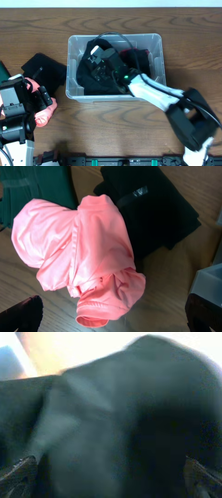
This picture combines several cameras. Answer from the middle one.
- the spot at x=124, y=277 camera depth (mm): 232
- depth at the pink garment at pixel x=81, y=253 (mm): 225
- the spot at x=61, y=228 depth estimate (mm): 241
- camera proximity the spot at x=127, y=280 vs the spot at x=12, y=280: spot at x=127, y=280
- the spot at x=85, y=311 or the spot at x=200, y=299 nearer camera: spot at x=200, y=299
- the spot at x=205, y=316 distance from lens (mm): 74
